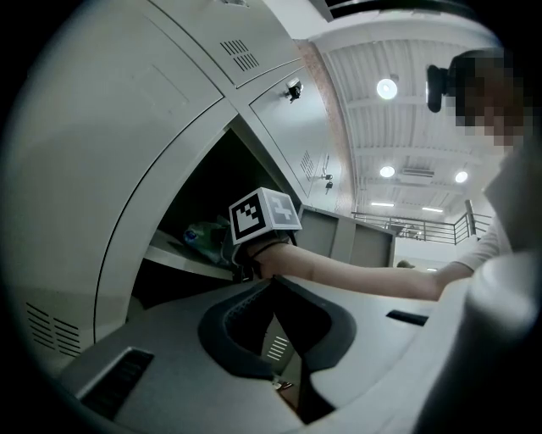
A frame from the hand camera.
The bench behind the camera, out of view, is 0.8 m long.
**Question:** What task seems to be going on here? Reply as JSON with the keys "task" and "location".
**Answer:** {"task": "reaching into an open locker, perhaps to place or take out an item", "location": "a bank of lockers"}

**Question:** Looking at this photo, is the surface at <308, 143> or the surface at <294, 222> farther from where the picture was taken? Format: JSON
**Answer:** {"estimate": "surface at <308, 143>"}

**Question:** The surface at <381, 137>: how much farther than the crumpled pale-green packet at <200, 236>? Give it in centimeters. Format: JSON
**Answer:** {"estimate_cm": 268.1}

**Question:** Where along the depth axis is the surface at <196, 240>, counting from the camera? Give it in centimeters. Format: JSON
**Answer:** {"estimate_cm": 25.1}

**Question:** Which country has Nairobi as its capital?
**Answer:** Kenya

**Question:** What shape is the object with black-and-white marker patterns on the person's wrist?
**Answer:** A cube

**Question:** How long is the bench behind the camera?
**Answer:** 0.8 m

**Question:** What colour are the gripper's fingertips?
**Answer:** Black

**Question:** Which object, the surface at <157, 218> or the surface at <203, 150>, has more distance to the camera? Format: JSON
**Answer:** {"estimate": "surface at <203, 150>"}

